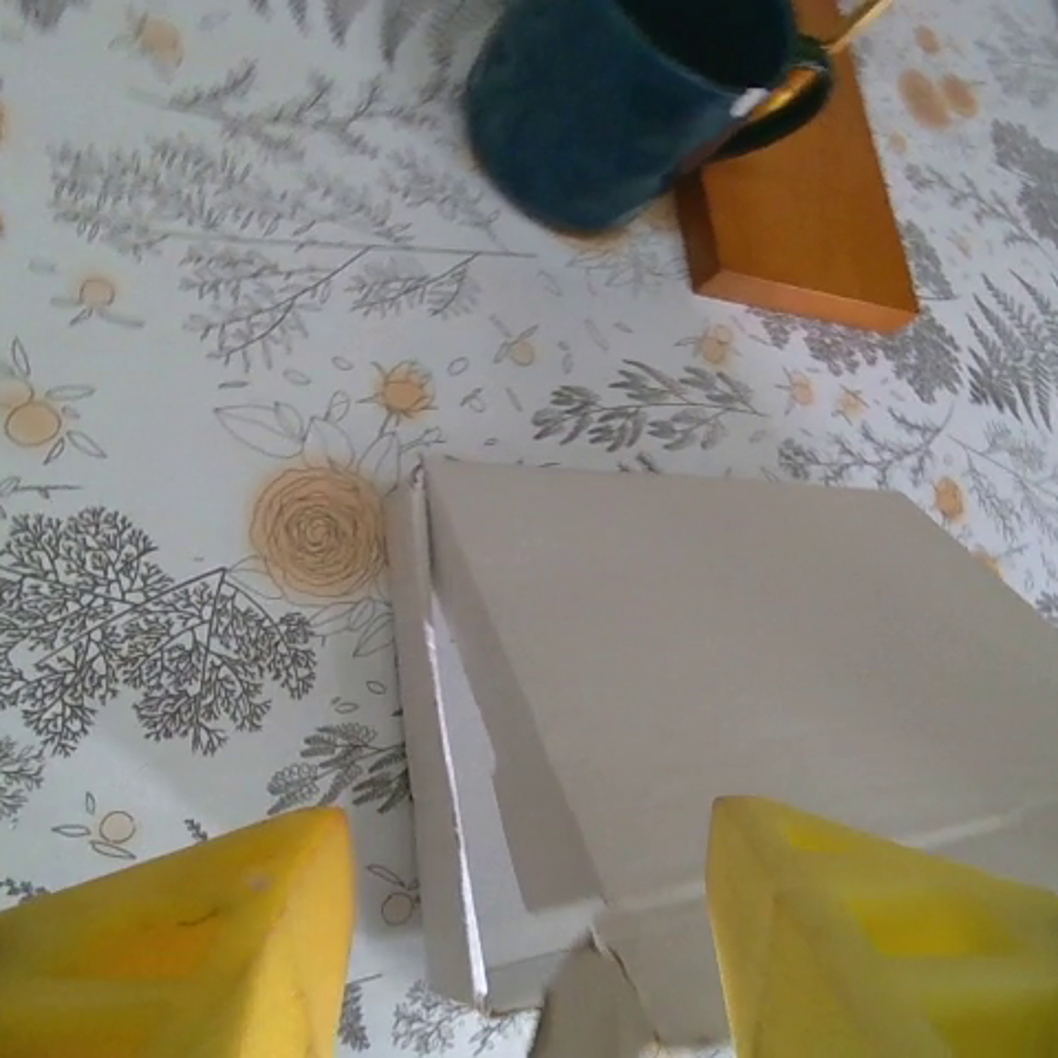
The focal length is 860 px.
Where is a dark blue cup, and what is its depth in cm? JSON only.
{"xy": [600, 100], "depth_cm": 26.2}
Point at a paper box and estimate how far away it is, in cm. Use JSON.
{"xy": [629, 649], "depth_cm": 19.7}
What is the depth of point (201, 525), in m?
0.230
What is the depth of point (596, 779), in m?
0.167
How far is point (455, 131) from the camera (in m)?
0.311
